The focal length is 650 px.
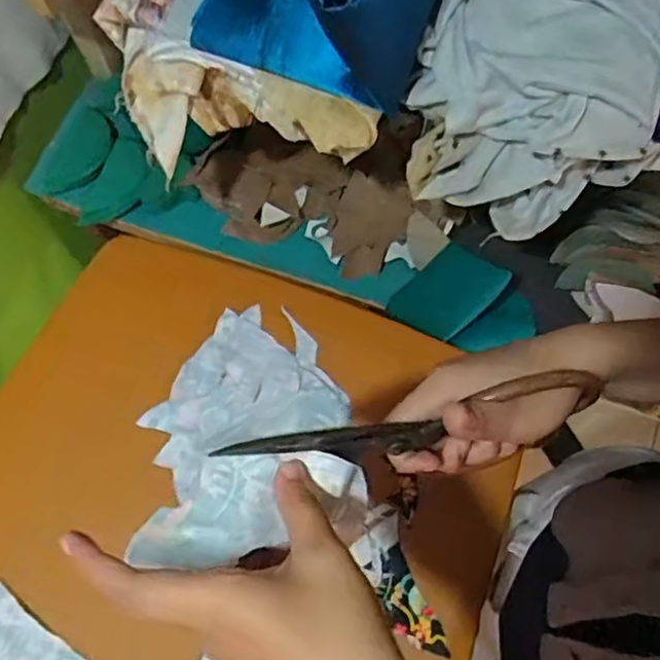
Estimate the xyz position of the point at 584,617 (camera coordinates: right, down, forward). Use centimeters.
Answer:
(12.8, 14.5, 31.7)

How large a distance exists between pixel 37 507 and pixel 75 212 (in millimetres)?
388

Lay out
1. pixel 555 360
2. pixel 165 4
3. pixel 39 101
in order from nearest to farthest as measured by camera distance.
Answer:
pixel 555 360
pixel 165 4
pixel 39 101

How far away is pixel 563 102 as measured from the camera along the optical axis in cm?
44.7

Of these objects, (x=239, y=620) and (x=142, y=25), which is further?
(x=142, y=25)

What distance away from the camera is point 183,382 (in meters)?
0.620

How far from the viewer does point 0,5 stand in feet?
2.511

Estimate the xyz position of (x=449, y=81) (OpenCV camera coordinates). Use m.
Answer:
(0.092, -0.190, 0.490)

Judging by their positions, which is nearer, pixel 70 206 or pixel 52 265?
pixel 70 206

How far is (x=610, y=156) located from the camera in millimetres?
464

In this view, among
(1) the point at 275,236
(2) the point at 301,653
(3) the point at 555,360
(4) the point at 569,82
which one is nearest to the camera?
(2) the point at 301,653

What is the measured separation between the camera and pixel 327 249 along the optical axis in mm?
780

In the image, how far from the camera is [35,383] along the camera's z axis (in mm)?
919

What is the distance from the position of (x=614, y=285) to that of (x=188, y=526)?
0.568 meters

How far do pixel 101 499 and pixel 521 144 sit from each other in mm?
711

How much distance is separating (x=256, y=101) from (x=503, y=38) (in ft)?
0.688

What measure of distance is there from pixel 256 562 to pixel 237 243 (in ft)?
1.806

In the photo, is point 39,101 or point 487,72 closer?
point 487,72

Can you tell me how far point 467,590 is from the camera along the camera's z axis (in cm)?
52.7

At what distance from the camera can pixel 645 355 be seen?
0.341 metres

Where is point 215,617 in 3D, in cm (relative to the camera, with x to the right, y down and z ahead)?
(-4.3, 10.8, 24.5)

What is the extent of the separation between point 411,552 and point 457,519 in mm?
48

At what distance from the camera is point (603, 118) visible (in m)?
0.452
